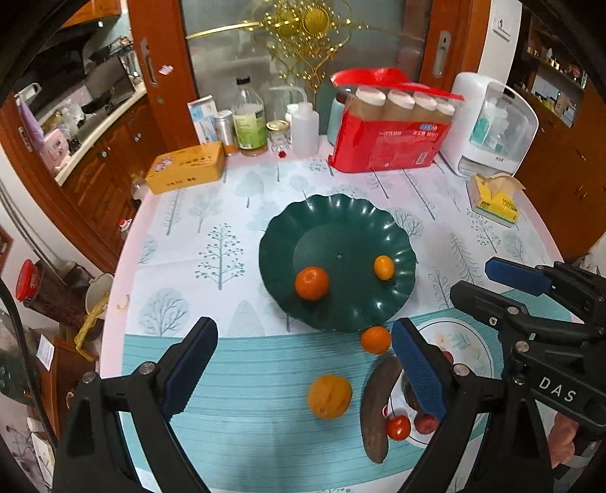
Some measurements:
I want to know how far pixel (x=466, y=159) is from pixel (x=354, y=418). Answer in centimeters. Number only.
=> 60.7
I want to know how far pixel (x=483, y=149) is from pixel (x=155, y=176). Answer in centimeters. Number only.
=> 77.6
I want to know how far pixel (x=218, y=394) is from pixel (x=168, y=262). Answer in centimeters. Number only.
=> 23.5
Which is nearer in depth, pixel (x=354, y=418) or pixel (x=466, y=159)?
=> pixel (x=354, y=418)
